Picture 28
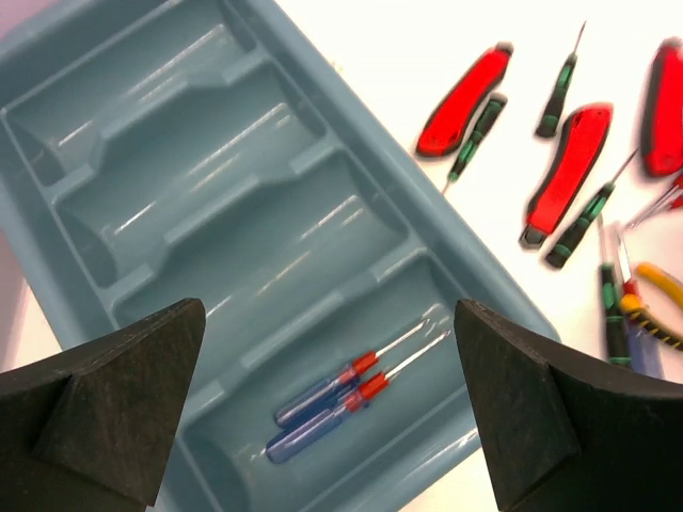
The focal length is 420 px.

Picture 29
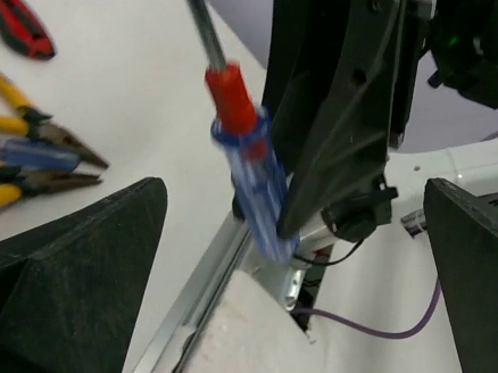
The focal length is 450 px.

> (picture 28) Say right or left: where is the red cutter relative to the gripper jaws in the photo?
Right
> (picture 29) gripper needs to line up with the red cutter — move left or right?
Left
